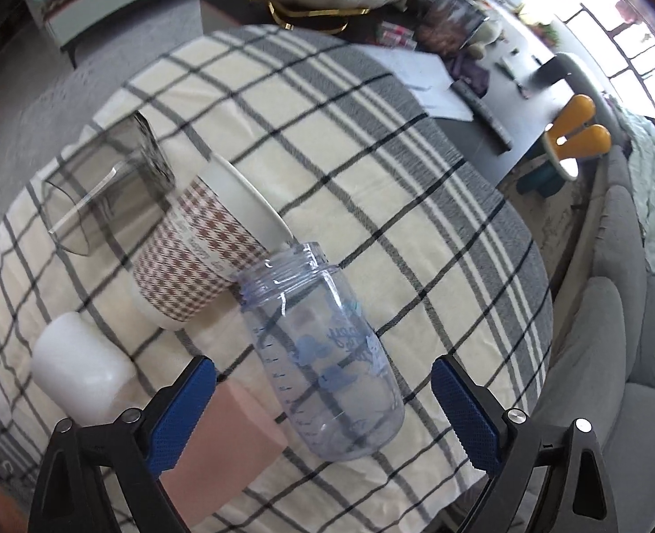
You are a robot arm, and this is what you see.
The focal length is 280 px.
(1) Tell me the distance from the camera to the spot at pixel (238, 136). Measure in cm. Digits only.
Solution: 20.1
(2) depth check: the checked tablecloth at pixel (408, 206) vs the houndstooth paper cup at pixel (211, 251), which is farther
Solution: checked tablecloth
(3) Estimate the camera's range to the spot at pixel (248, 131). Measure in cm. Digits only.
Solution: 20.3
(4) Which one is farther, camera-wise: the spot at pixel (401, 125) or the pink cup at pixel (224, 434)?
Solution: spot at pixel (401, 125)
(5) what's the real distance the checked tablecloth at pixel (408, 206) to the houndstooth paper cup at pixel (211, 251)
Measure in cm. Digits only.
Solution: 16.3
(6) checking depth order, the spot at pixel (487, 82) or the spot at pixel (227, 184) nearer the camera?
Solution: spot at pixel (227, 184)
